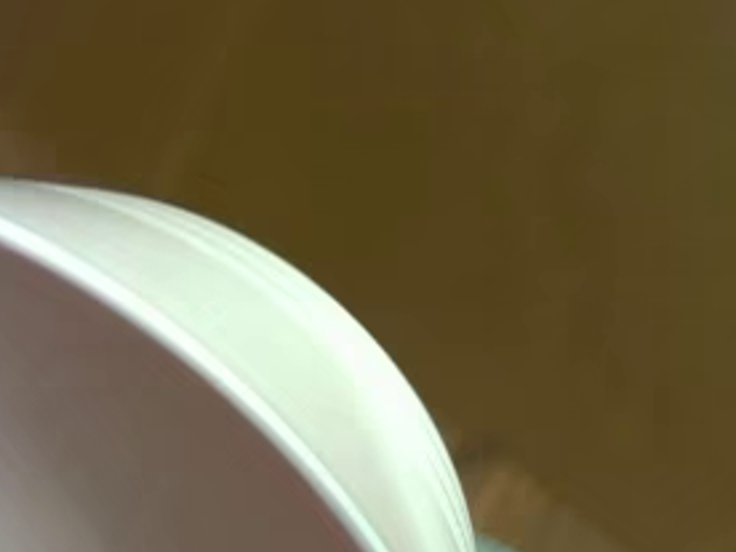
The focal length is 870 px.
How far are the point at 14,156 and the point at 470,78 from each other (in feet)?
0.850

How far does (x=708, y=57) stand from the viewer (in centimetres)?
32.4

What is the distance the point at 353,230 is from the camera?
441 millimetres

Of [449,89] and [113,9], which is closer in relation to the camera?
[449,89]

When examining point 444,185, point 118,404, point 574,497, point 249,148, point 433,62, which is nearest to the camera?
point 118,404

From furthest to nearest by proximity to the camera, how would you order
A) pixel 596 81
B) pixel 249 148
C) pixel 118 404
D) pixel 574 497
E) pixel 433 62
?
pixel 574 497 → pixel 249 148 → pixel 433 62 → pixel 596 81 → pixel 118 404

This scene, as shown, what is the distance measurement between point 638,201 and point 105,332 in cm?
29.3

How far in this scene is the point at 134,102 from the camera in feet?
1.487

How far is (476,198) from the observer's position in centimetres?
40.2

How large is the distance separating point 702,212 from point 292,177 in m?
0.197

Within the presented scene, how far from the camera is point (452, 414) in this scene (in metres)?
0.482

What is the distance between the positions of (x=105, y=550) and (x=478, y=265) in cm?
30.3

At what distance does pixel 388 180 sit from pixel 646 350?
149mm

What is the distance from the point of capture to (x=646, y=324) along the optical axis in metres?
0.398

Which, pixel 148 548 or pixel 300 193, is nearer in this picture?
pixel 148 548

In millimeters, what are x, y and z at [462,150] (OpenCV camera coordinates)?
(43, -56, 391)

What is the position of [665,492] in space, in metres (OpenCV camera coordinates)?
(0.162, 0.117, 0.449)

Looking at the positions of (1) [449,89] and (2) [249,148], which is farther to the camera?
(2) [249,148]

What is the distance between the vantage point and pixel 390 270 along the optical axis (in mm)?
445

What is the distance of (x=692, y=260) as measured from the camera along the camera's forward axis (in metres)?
0.370

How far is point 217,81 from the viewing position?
42.6cm

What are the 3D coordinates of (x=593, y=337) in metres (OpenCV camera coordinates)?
(0.111, 0.030, 0.414)

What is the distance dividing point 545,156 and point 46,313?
0.286 m
